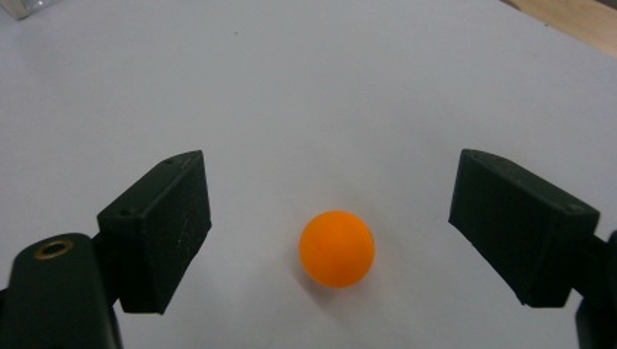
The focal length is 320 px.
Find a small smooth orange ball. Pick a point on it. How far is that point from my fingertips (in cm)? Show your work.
Where the fingertips would meet: pixel (333, 192), depth ≈ 11.2 cm
Small smooth orange ball: pixel (336, 243), depth ≈ 15.5 cm
Ahead = object depth − fingertip depth = 15.5 − 11.2 = 4.3 cm
Right of the fingertips ≈ 0.5 cm
Down from the fingertips ≈ 2.8 cm
Total distance = √(ahead² + right² + down²) = √(4.3² + 0.5² + 2.8²) = 5.2 cm
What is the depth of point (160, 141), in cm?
22.5
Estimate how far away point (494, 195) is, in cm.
8.5
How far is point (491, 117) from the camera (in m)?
0.227
